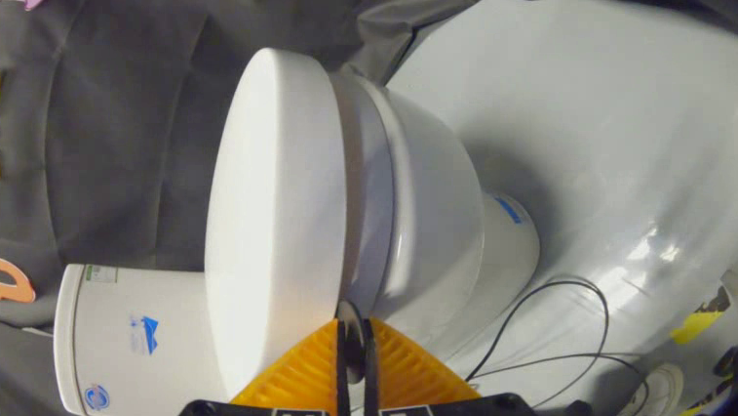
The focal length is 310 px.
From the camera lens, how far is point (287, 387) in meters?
0.09

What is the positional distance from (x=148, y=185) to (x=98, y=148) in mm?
228

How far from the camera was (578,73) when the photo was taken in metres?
0.37

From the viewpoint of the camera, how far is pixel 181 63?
677mm

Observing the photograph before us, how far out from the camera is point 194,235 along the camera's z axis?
1033 millimetres

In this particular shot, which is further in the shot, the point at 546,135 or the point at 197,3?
the point at 197,3

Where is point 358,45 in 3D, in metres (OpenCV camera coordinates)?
(-0.028, -0.585, 0.865)

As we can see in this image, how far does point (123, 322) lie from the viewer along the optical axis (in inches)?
14.79

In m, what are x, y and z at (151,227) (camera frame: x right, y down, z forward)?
(-0.759, 0.085, 0.909)

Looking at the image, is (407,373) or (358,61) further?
(358,61)

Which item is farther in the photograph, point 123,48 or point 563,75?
point 123,48

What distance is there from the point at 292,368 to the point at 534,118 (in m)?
0.51

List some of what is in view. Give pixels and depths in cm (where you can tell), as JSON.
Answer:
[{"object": "floor", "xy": [627, 135]}, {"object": "shiny ceramic-looking bowl", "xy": [432, 223]}, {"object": "tank", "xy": [130, 345], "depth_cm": 34.7}]

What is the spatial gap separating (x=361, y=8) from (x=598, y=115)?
2.521 ft

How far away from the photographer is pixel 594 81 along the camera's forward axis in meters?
0.34

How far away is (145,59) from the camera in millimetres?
602

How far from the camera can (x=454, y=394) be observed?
0.08 metres

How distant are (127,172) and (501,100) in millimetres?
1035
